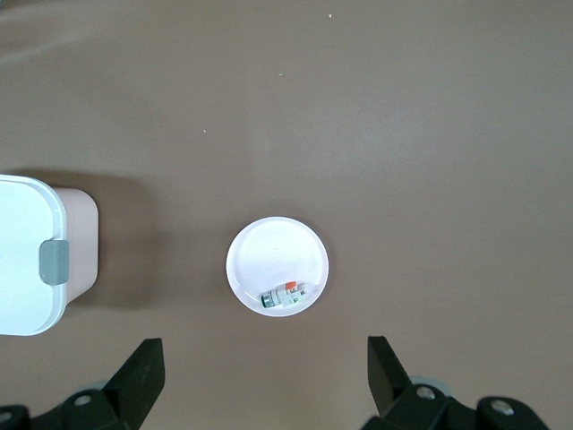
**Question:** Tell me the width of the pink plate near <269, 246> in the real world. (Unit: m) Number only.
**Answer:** 0.186

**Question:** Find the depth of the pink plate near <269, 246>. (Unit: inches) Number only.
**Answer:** 24.9

